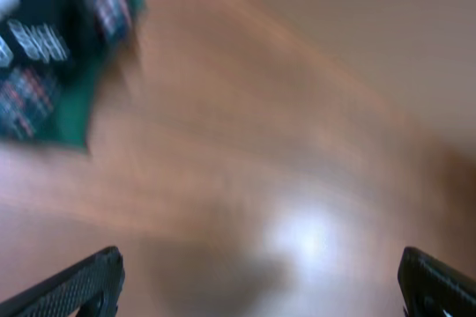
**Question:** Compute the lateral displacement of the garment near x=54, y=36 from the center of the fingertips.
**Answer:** 17.4 cm left.

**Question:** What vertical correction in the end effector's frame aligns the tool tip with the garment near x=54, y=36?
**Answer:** 6.0 cm up.

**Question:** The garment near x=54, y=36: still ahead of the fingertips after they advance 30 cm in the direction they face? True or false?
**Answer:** False.

